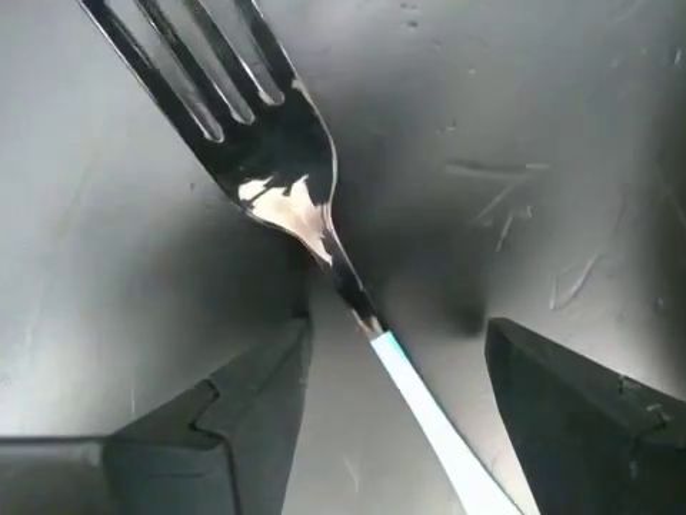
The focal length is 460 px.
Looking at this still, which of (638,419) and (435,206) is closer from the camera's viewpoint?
(638,419)

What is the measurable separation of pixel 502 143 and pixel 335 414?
74mm

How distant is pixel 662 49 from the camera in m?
0.10

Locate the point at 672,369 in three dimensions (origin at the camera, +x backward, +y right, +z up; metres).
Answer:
(-0.118, 0.087, -0.030)

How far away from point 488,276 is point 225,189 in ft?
0.20

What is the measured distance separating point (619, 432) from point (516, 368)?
0.093 ft

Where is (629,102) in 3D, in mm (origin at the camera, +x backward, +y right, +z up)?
(-100, 63, 34)

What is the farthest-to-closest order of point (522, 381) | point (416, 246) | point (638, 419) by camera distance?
point (416, 246)
point (522, 381)
point (638, 419)

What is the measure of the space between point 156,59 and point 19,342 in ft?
0.22

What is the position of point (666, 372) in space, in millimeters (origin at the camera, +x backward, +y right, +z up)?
(-118, 86, -30)

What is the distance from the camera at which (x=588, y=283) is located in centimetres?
11.0

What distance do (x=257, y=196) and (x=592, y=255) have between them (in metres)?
0.08

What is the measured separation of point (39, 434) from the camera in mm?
107

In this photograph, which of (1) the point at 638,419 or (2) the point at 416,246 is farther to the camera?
(2) the point at 416,246

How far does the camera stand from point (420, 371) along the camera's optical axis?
0.11m

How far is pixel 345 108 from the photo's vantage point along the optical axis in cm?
9.4

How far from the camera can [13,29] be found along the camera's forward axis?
85mm

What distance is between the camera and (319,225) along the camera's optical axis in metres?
0.10

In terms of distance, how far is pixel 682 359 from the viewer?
118 millimetres

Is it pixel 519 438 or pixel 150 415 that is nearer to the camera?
pixel 150 415

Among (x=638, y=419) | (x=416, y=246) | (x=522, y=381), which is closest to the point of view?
(x=638, y=419)

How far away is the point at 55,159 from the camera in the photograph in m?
0.09

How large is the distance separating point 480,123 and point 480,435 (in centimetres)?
7.8
